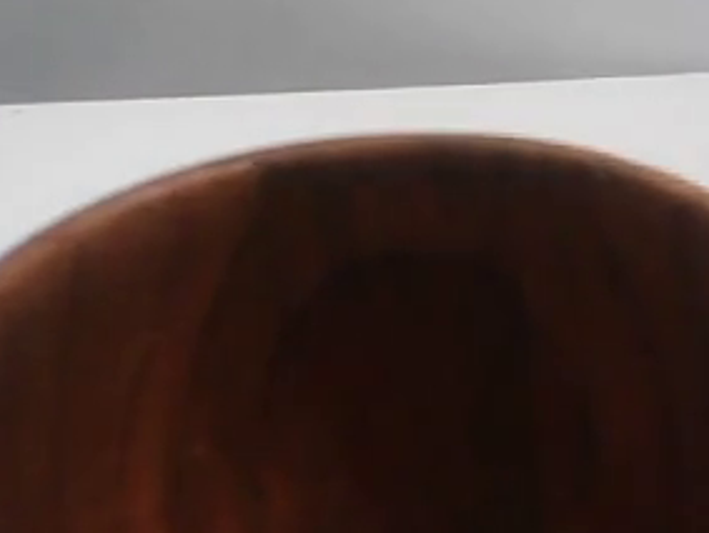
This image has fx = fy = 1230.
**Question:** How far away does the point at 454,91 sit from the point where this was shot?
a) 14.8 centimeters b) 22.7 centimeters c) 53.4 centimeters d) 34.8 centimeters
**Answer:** d

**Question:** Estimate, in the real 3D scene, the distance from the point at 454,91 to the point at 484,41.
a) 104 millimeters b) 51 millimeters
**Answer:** b

